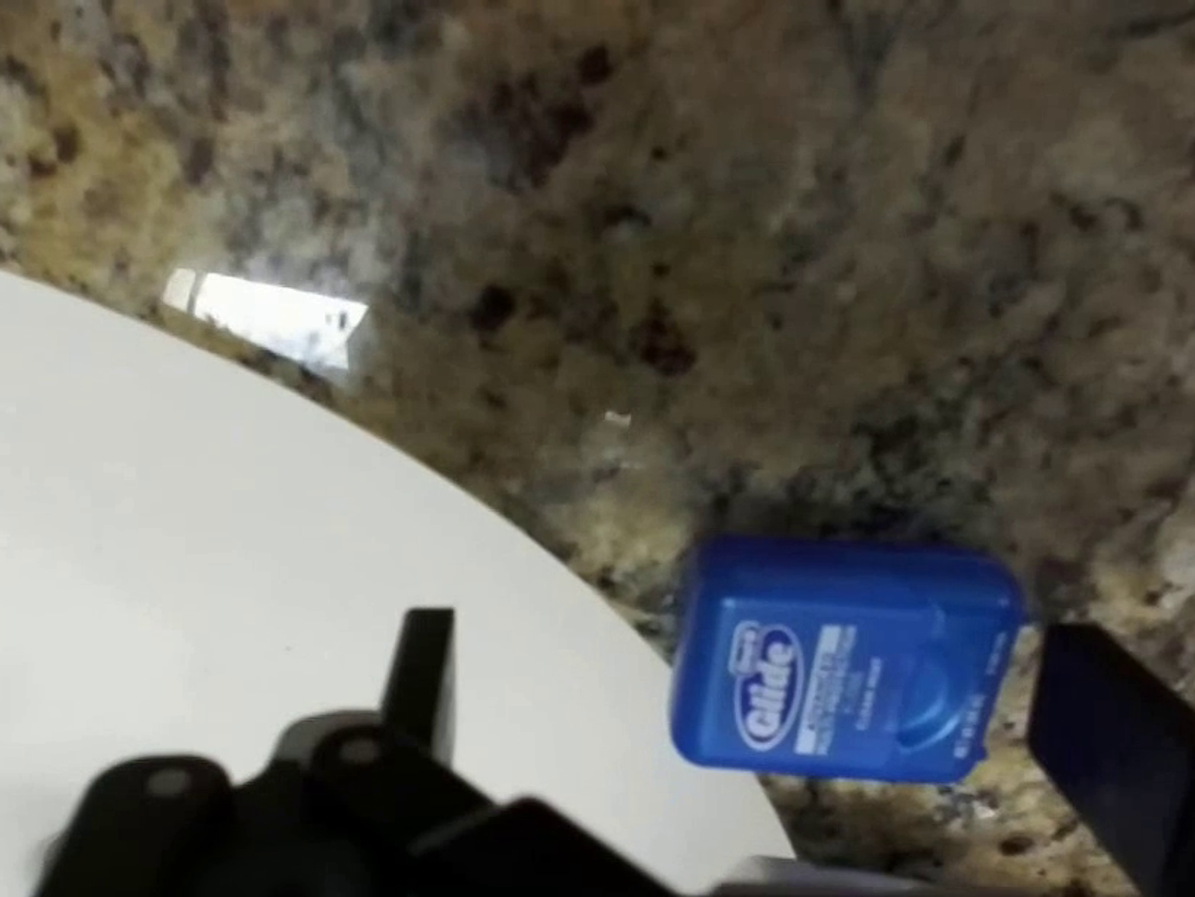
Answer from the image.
The blue box at <845, 636> is roughly 5.1cm across.
